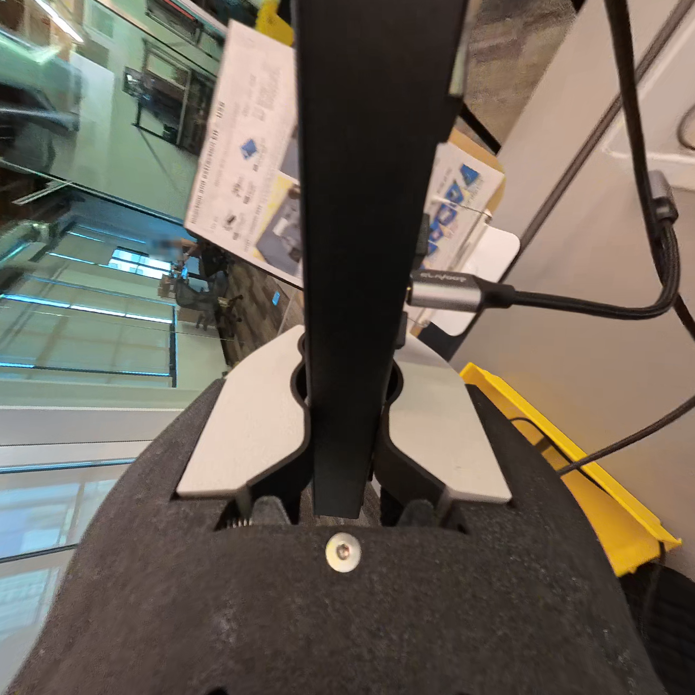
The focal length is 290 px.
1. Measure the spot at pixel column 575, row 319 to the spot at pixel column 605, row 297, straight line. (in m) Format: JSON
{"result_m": 0.047}
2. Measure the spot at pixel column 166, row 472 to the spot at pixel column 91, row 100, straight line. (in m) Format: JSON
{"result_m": 7.124}
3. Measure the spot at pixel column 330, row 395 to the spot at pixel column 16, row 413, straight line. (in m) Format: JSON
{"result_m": 3.510}
